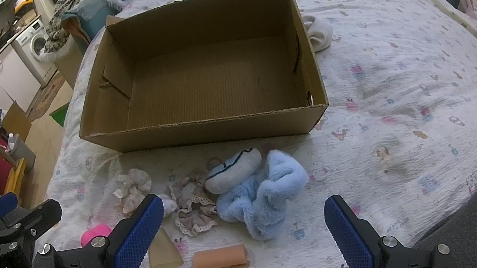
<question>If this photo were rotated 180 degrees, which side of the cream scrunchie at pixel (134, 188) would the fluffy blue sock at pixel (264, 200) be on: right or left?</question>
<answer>Left.</answer>
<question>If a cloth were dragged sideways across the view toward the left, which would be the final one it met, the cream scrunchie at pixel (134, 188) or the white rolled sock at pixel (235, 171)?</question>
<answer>The cream scrunchie.</answer>
